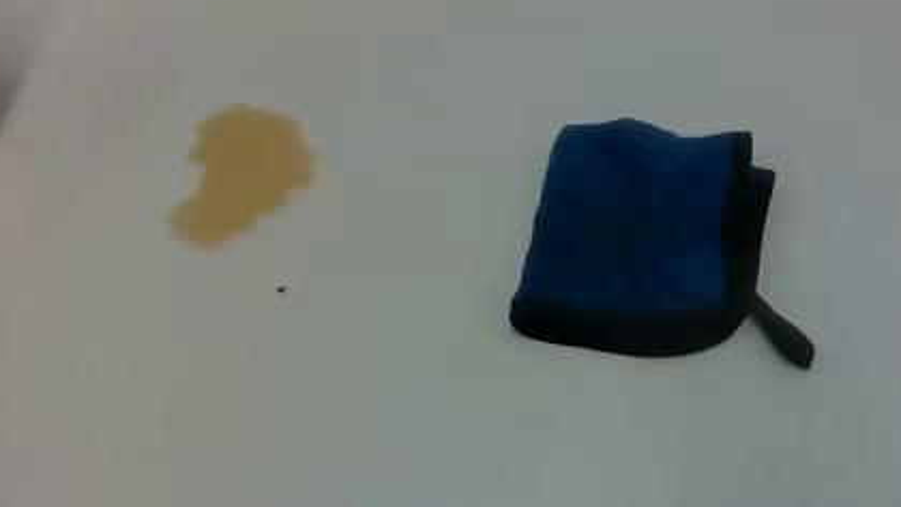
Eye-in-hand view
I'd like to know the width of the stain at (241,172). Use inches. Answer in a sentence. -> From the image, the width of the stain at (241,172) is estimated at 3.1 inches.
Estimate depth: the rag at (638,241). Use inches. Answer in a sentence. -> The distance between the lens and the rag at (638,241) is 23.0 inches.
